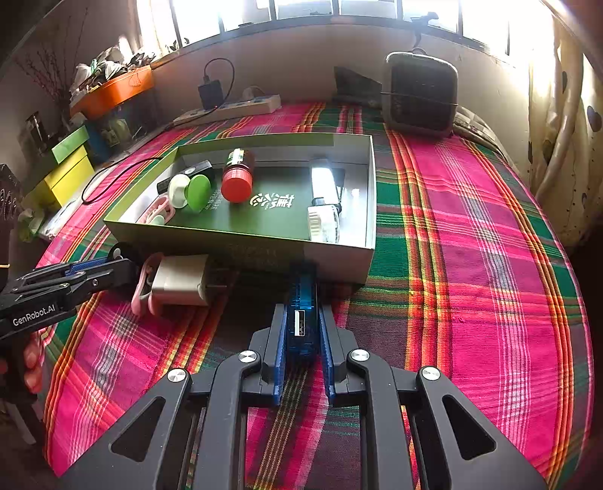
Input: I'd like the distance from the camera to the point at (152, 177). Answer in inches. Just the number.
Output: 8.7
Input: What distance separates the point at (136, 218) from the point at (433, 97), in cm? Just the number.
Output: 41.3
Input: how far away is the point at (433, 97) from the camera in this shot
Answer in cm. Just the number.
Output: 23.4
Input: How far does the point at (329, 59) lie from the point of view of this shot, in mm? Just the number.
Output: 370
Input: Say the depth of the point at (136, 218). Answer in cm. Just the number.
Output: 20.7
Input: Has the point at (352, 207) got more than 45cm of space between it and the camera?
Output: no
